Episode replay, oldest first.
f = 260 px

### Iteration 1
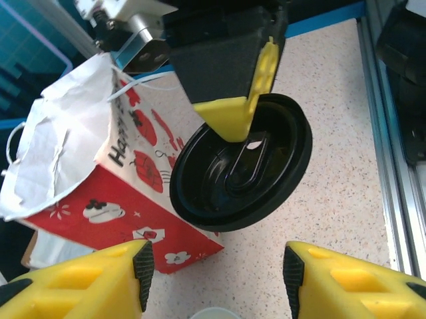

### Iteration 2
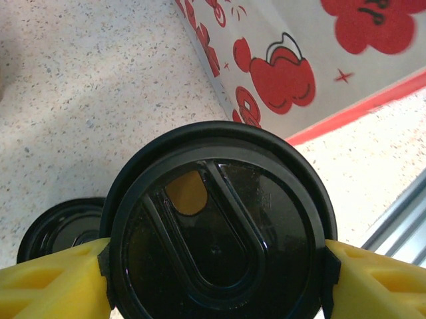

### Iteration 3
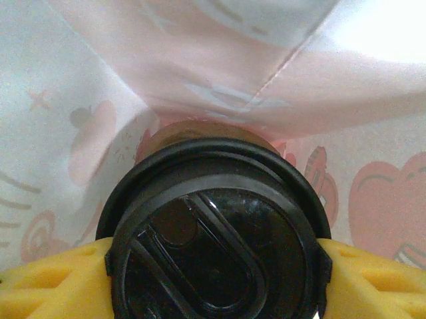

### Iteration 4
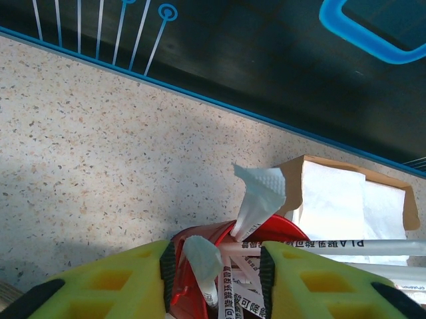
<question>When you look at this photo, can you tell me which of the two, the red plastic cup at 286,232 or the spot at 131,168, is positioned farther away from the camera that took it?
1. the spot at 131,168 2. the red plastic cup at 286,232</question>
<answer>1</answer>
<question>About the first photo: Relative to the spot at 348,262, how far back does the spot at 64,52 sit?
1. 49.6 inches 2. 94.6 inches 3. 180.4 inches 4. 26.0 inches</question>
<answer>4</answer>
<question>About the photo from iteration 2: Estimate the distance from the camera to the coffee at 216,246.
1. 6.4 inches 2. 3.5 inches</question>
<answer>2</answer>
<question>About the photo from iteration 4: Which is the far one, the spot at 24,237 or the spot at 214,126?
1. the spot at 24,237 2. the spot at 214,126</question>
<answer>2</answer>
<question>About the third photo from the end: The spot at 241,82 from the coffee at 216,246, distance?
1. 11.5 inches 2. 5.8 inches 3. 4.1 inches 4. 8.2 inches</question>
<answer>2</answer>
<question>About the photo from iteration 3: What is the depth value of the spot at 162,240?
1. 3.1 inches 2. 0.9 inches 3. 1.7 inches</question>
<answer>1</answer>
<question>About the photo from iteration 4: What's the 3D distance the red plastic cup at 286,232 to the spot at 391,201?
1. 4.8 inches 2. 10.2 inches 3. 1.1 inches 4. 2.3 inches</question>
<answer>2</answer>
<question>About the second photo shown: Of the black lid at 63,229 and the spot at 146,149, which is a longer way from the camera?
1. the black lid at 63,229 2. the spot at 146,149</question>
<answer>1</answer>
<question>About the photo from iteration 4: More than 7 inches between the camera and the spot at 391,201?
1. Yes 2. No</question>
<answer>1</answer>
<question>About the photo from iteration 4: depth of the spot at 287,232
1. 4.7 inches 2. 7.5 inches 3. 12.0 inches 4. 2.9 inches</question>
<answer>2</answer>
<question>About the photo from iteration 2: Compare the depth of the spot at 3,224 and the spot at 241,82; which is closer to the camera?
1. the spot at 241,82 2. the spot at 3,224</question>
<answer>1</answer>
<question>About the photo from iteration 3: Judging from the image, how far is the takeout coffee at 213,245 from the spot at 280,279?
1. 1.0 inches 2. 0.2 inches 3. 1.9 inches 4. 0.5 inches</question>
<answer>1</answer>
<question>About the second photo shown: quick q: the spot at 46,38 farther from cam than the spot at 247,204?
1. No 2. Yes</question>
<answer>2</answer>
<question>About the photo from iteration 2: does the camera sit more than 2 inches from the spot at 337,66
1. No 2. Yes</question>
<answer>2</answer>
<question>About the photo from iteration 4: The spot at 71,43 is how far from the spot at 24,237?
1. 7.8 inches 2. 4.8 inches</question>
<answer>1</answer>
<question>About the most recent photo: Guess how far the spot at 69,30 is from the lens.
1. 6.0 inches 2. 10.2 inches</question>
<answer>2</answer>
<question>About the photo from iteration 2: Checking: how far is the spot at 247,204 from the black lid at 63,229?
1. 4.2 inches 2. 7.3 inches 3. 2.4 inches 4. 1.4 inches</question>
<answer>2</answer>
